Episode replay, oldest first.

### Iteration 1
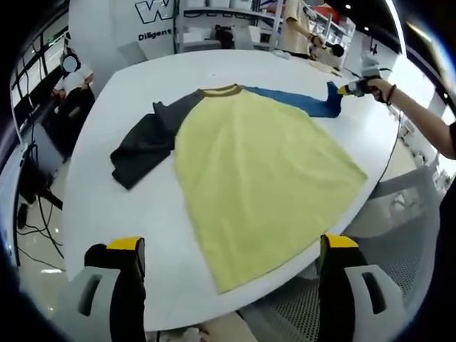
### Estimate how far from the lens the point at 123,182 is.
Roughly 20.6 centimeters

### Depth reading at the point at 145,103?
Roughly 35.1 centimeters

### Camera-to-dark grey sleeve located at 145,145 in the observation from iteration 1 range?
Roughly 24.7 centimeters


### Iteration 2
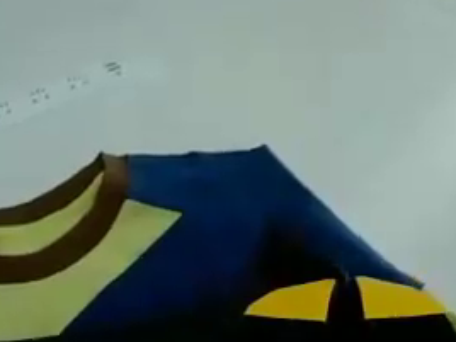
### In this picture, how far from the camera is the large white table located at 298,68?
Roughly 36.7 centimeters

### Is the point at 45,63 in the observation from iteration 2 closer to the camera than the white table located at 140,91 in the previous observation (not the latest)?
Yes

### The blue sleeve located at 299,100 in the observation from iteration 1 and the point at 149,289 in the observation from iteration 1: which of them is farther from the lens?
The blue sleeve located at 299,100 in the observation from iteration 1

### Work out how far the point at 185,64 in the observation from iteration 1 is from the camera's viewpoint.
Roughly 57.8 centimeters

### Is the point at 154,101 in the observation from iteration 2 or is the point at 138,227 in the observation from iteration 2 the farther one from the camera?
The point at 154,101 in the observation from iteration 2

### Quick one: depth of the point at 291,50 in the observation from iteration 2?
Roughly 39.9 centimeters

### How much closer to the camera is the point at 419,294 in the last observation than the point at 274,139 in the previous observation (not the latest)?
20.1 centimeters

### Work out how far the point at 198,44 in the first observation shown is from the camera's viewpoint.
Roughly 150.8 centimeters

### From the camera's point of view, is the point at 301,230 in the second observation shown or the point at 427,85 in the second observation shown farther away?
The point at 427,85 in the second observation shown

